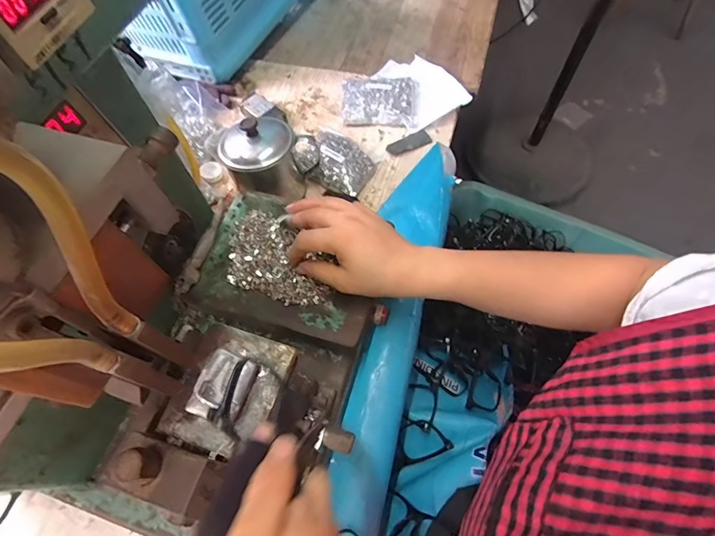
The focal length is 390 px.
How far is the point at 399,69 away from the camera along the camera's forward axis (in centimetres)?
83.6

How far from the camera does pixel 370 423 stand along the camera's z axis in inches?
16.71

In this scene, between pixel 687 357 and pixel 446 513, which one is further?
pixel 446 513

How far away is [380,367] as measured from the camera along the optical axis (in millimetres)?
448

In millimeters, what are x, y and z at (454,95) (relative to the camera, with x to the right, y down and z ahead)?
(192, -339, 773)

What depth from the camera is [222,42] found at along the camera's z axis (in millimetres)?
671

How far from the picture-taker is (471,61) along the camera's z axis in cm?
91.8

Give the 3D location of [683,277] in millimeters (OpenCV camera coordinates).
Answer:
(245, 7, 296)

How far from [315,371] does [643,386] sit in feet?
0.92

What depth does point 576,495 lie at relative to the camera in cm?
22.4

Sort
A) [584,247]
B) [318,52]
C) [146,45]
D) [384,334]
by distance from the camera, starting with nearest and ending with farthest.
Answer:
[384,334] → [146,45] → [318,52] → [584,247]

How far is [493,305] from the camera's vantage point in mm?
395

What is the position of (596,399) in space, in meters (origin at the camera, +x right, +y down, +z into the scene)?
(0.152, 0.083, 0.249)

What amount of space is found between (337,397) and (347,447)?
0.06 meters

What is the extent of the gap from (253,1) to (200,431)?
0.76 m

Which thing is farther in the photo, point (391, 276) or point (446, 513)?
point (446, 513)

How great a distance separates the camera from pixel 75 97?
25.4 cm

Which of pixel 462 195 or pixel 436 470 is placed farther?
pixel 462 195

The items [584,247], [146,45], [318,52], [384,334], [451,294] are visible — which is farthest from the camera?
[584,247]

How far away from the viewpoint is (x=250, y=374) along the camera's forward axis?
10.14 inches

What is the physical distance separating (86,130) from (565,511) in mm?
381

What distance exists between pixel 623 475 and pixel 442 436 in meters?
0.31

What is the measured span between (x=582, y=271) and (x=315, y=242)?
0.26 meters
